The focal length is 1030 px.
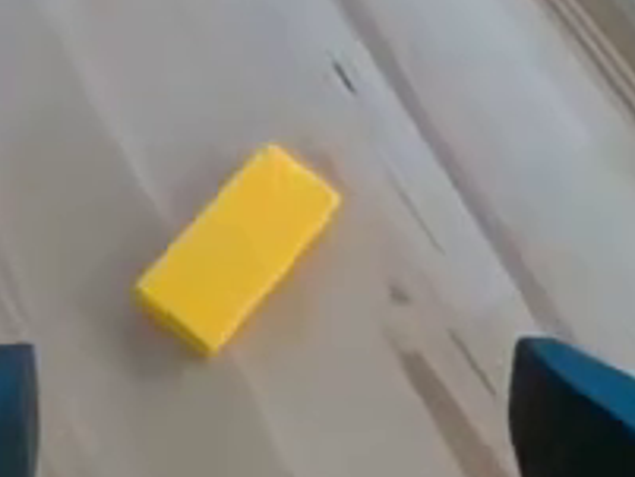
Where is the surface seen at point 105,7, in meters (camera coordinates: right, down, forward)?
(-0.070, -0.076, 0.330)

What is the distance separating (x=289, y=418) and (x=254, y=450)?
0.014 metres

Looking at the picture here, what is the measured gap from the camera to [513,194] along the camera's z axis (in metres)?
0.334

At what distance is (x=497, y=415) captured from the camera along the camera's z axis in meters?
0.310

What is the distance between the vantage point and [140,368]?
0.968 feet

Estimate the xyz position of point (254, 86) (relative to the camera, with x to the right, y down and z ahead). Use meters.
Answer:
(-0.021, -0.049, 0.331)

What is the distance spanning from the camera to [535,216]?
333mm

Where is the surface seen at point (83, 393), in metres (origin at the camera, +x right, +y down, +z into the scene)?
(-0.068, 0.044, 0.290)

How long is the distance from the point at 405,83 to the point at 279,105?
4.3cm

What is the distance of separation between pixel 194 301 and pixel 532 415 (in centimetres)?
19.3

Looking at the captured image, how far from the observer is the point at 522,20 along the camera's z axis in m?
0.356

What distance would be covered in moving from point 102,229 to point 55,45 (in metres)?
0.065

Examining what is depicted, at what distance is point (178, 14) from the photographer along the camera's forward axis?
1.095 ft

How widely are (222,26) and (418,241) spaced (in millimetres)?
95

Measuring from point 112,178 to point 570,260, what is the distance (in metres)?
0.144

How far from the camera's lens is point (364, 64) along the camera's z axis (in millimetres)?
340

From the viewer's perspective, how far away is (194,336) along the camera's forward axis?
11.35 inches

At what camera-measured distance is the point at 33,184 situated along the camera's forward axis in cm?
30.6
